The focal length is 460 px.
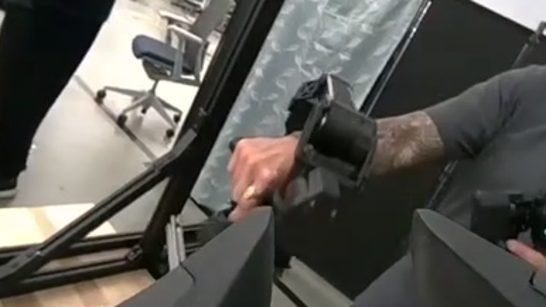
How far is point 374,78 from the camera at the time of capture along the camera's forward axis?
2.311 metres

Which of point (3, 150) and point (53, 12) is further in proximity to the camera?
point (3, 150)

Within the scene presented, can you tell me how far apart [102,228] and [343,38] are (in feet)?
6.076

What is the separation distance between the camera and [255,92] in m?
2.663

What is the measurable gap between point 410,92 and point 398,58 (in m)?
0.186

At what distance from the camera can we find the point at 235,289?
0.226 ft

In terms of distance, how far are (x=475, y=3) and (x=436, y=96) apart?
0.473m

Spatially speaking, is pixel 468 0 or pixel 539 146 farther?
pixel 468 0

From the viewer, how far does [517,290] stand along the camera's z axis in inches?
2.56

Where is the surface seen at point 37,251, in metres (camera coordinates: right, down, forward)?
(-0.304, 0.127, 0.619)

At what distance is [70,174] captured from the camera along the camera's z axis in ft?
8.610

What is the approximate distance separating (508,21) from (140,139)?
251.9cm

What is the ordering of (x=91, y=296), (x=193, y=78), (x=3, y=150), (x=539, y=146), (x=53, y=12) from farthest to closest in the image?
(x=193, y=78) → (x=3, y=150) → (x=53, y=12) → (x=91, y=296) → (x=539, y=146)

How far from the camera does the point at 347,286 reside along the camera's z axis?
2569 millimetres

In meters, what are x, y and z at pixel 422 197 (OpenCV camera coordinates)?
(0.779, 0.228, 2.331)

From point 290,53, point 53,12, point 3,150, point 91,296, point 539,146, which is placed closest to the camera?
point 539,146

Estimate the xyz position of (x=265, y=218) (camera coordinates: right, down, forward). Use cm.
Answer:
(-0.1, 1.4, 9.9)

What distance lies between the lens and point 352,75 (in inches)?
93.27

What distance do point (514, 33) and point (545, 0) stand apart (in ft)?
4.252

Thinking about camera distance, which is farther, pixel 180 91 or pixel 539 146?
pixel 180 91

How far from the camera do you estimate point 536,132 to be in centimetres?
57.1

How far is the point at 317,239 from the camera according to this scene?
263.7 cm

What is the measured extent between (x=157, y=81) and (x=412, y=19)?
6.860 ft
